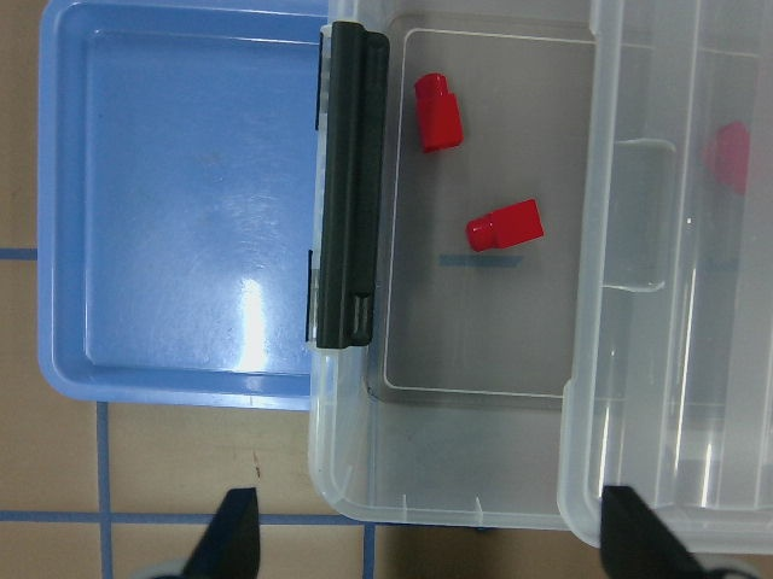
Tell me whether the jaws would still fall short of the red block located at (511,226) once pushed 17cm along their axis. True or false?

true

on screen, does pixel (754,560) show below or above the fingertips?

In the picture, pixel (754,560) is below the fingertips.

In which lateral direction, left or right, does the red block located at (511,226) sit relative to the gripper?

I'm going with right.

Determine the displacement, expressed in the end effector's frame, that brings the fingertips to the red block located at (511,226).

Move 8.5cm to the right, 7.9cm up and 29.8cm forward.

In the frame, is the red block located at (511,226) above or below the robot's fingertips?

In the frame, the red block located at (511,226) is above the robot's fingertips.

